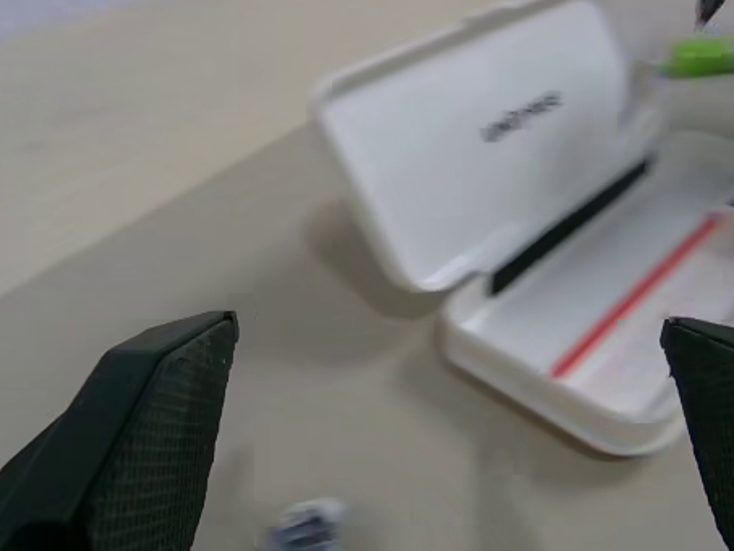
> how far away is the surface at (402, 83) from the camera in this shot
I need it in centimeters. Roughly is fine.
23 cm
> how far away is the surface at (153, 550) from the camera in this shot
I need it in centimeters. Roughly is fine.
7 cm
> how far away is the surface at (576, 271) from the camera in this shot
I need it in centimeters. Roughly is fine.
25 cm
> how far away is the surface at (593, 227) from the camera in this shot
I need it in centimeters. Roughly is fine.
27 cm
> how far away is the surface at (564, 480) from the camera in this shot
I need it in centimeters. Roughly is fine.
18 cm
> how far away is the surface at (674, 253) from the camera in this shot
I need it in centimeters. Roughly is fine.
25 cm
